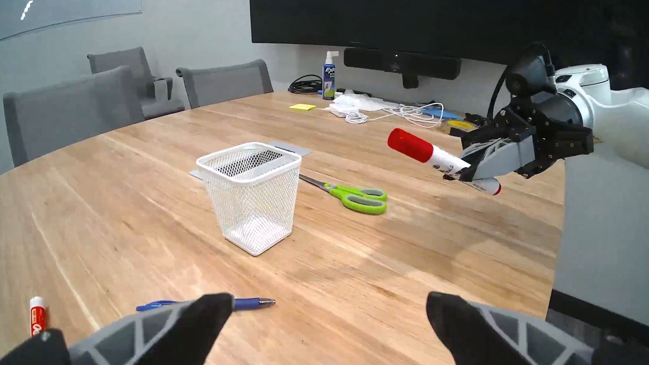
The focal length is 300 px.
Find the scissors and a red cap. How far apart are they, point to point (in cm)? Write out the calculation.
Scissors: at (368, 200), depth: about 47.3 cm
Red cap: at (403, 141), depth: about 22.6 cm
Gap across the image: about 3.1 cm
Depth gap = 47.3 - 22.6 = 24.7 cm
Straight-line distance = sqrt(gap across the image^2 + depth gap^2) = sqrt(3.1^2 + 24.7^2) = 24.9 cm
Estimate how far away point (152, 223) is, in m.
0.417
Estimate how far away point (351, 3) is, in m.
1.070
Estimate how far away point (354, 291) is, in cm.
32.4
